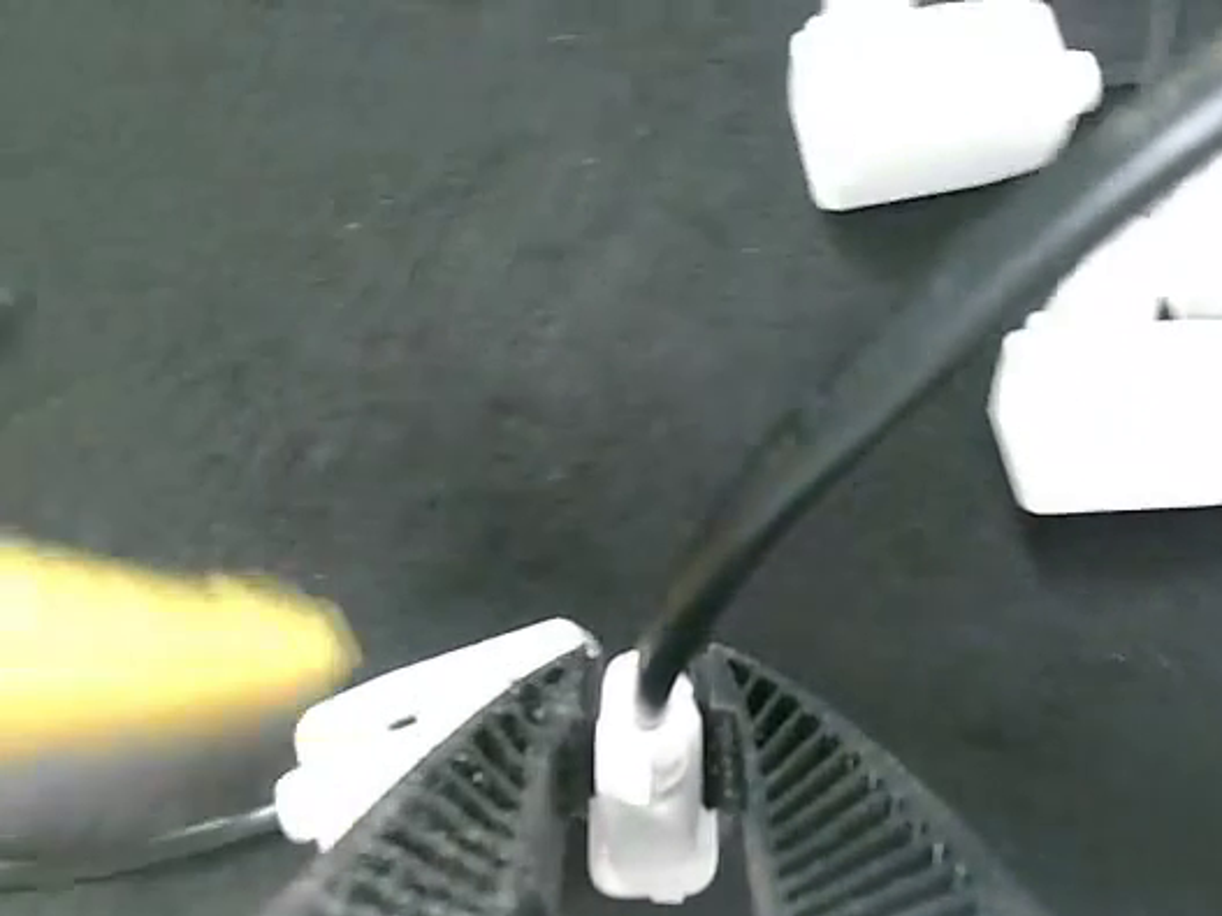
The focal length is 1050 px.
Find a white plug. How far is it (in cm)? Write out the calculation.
Position in the image: (935, 98)
Endpoints: (791, 114), (1094, 59)
Span in pixels = √((1094 − 791)² + (114 − 59)²) = 308 px
Actual span ≈ 5.8 cm
Depth = focal length × actual span ÷ span in pixels = 1050 × 5.8 ÷ 308 = 19.8 cm
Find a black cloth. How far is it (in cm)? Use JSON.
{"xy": [425, 295], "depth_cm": 20.9}
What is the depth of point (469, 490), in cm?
19.8
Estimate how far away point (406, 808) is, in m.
0.096
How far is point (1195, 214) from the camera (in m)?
0.186
